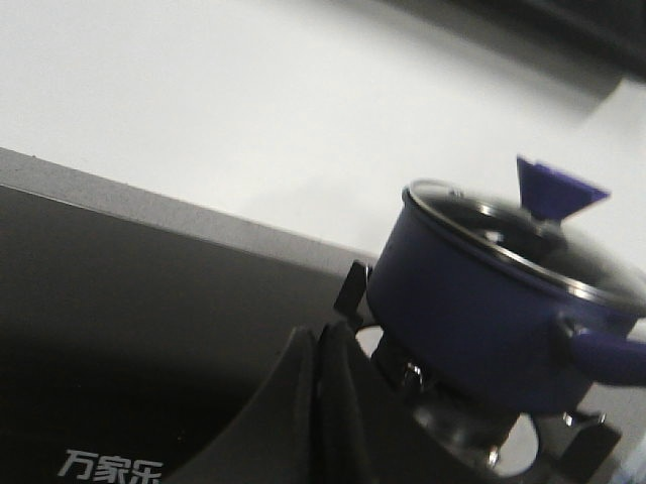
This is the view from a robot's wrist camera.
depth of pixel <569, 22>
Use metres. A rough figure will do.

Close to 0.49 m.

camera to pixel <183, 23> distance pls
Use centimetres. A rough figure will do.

Estimated at 50 cm.

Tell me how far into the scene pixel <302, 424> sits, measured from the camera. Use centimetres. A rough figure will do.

Pixel <302, 424> sits about 7 cm away.

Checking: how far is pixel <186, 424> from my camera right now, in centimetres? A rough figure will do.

That's 28 cm.

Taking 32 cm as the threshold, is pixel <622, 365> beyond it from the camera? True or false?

False.

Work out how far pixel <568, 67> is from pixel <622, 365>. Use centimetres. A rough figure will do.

~45 cm

